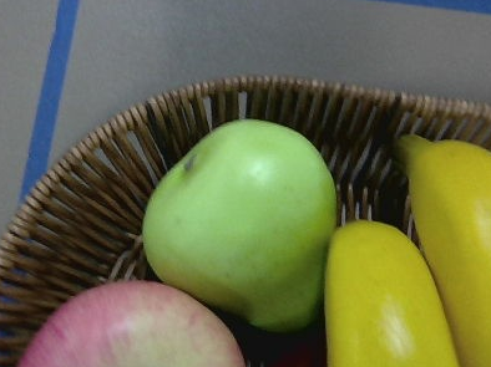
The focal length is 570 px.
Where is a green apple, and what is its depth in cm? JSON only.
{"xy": [239, 219], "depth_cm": 19.7}
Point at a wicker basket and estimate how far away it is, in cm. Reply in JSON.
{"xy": [71, 238], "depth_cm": 24.2}
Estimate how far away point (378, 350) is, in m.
0.159
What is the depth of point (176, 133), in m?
0.241
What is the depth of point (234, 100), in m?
0.237
